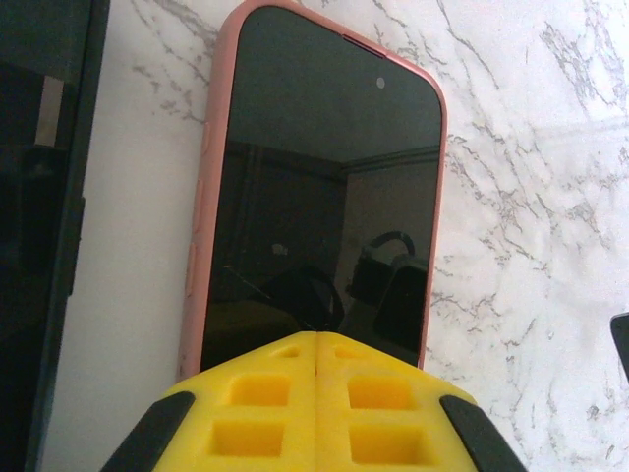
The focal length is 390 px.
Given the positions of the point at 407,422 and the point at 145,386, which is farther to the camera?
the point at 145,386

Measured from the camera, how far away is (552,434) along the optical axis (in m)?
0.201

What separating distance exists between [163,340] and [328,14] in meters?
0.097

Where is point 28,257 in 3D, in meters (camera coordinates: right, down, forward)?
(-0.046, 0.004, 0.062)

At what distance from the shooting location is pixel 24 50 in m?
0.060

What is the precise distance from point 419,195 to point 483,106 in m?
0.066

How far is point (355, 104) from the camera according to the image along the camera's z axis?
0.329ft

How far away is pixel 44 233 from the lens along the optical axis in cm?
6.3

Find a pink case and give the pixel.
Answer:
(201, 197)

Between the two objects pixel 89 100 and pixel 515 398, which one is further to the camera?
pixel 515 398

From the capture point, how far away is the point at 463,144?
147 millimetres

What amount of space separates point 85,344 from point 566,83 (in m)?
0.237

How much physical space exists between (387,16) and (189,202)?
8.8cm

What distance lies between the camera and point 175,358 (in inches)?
3.42

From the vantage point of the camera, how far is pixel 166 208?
0.278 ft

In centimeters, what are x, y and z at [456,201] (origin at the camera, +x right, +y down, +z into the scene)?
(5.4, -1.3, 14.6)

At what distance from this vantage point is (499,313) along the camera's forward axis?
0.166m

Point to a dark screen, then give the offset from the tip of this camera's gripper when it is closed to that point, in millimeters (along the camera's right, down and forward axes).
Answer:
(324, 187), offset (2, -41, 1)

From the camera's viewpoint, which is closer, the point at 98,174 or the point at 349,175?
the point at 98,174
